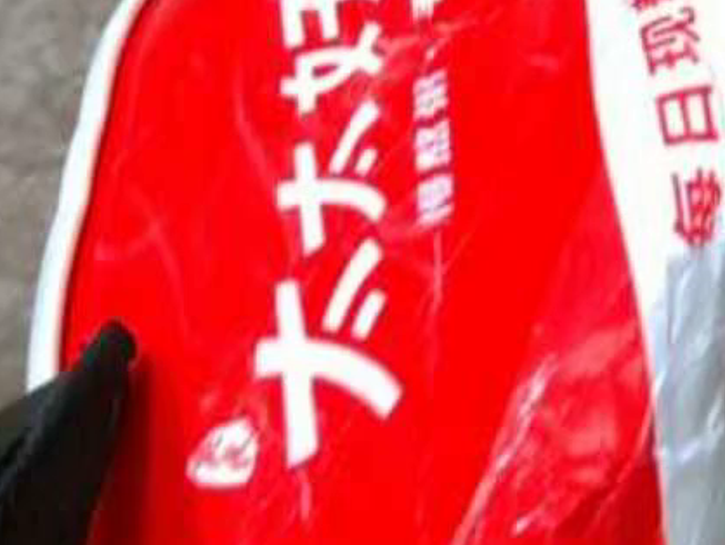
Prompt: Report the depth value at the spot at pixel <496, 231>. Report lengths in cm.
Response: 10.9 centimeters

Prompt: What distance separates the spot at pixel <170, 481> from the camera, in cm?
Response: 11.6 centimeters

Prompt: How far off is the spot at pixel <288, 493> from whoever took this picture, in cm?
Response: 10.9 centimeters

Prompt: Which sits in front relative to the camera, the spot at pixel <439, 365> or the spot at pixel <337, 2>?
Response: The spot at pixel <439, 365>

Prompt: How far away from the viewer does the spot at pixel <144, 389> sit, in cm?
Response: 12.3 centimeters

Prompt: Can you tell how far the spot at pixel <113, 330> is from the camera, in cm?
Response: 12.1 centimeters

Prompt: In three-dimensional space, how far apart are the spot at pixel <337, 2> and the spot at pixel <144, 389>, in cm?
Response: 5.3 centimeters

